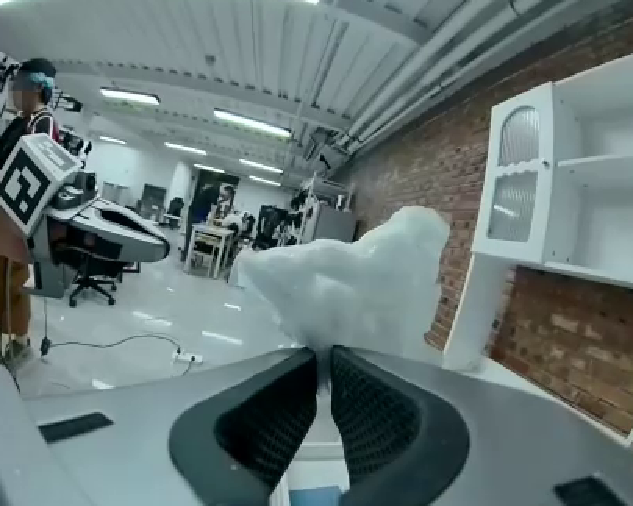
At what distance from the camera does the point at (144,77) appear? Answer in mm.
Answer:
About 2362 mm
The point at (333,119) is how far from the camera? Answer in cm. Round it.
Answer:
About 287 cm
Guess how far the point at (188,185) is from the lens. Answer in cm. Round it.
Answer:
About 443 cm
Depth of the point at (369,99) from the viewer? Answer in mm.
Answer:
About 2335 mm
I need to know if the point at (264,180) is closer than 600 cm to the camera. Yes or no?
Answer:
Yes
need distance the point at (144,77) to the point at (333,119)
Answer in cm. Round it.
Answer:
About 276 cm
